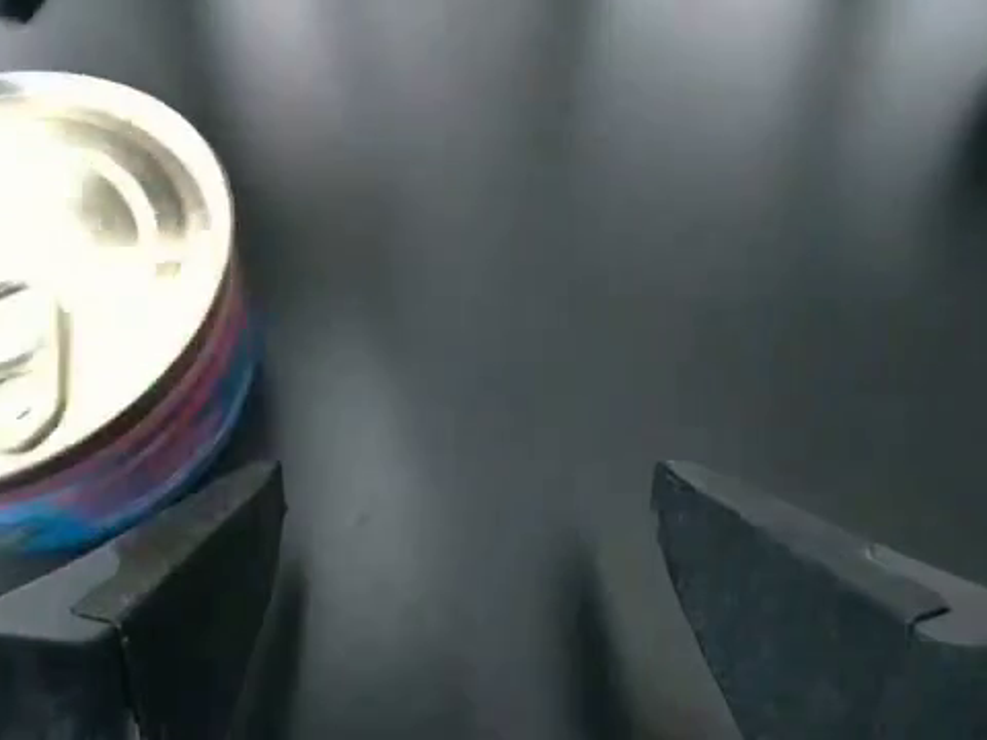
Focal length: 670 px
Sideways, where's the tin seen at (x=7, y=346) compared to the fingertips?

68 mm left

